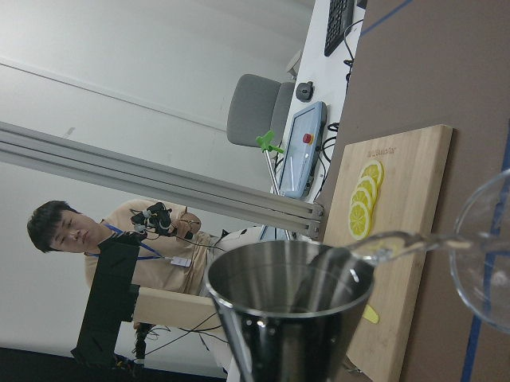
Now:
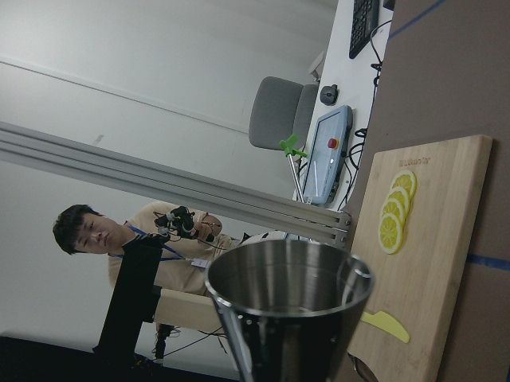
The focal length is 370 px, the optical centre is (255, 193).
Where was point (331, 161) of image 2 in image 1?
[306, 155]
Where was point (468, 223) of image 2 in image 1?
[430, 207]
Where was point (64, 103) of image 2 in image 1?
[37, 100]
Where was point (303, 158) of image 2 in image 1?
[279, 154]
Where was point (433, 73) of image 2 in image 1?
[400, 68]
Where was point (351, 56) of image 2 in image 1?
[326, 54]
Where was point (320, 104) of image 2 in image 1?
[296, 101]
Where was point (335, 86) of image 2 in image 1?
[310, 83]
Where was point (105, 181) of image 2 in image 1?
[80, 175]
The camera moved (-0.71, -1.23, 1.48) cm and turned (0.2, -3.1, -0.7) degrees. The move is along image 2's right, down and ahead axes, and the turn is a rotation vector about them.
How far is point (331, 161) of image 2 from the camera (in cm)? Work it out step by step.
In image 1: (306, 155)
Lens distortion: small
Without the rotation = (306, 155) rotated by (-0.2, 3.1, 0.7) degrees = (327, 157)
Shift in x = 327 − 331 = -4 px, too small to triangulate
Estimated depth ≈ 107.8 cm
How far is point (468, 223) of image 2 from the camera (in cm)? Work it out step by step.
In image 1: (430, 207)
Lens distortion: small
Without the rotation = (430, 207) rotated by (-0.2, 3.1, 0.7) degrees = (455, 211)
Shift in x = 455 − 468 = -13 px
Pixels from centre = 455 − 255 = 200 px
Depth = (focal length × move right − pixels from centre × move ahead) / shift = (370 × (-0.71) − 200 × 1.48) / (-13) = (-262.7 − 296) / (-13) = -558.7 / (-13) = 43.0 cm
